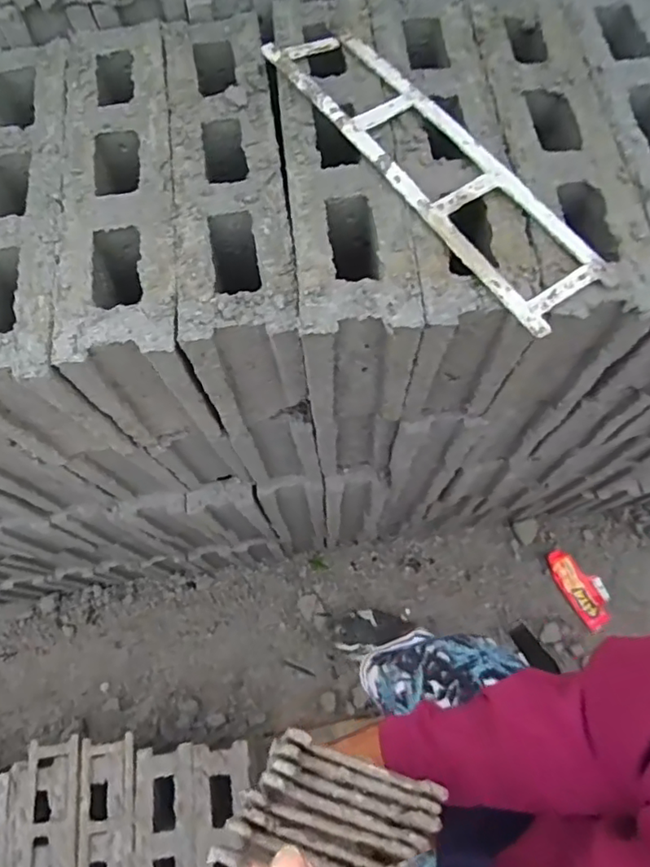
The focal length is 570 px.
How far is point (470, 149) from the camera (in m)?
0.473
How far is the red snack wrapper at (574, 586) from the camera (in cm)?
133.1
